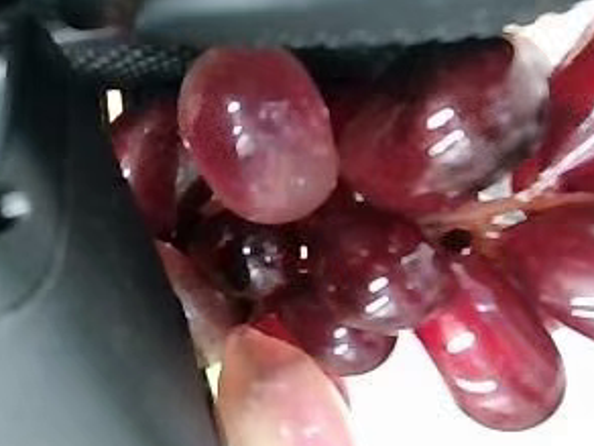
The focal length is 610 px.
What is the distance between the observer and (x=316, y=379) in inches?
3.82

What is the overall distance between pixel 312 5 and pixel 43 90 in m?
0.03

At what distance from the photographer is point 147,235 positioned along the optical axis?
0.07m

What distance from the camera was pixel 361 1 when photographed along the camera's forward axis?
6.6 cm

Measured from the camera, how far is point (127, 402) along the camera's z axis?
0.06 m

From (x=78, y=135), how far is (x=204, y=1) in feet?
0.06

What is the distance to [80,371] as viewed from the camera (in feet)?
0.19

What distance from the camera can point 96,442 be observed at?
6.4cm

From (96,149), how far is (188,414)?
0.04 m

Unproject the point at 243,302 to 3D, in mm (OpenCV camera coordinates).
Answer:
(-10, 14, 108)

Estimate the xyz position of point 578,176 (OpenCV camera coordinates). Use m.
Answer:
(0.040, -0.006, 0.100)

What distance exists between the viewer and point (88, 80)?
8.1 cm

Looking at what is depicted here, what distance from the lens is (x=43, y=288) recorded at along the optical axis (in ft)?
0.17

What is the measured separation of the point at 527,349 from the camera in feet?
0.32

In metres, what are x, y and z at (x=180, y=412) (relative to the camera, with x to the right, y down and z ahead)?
(-0.015, 0.024, 0.074)
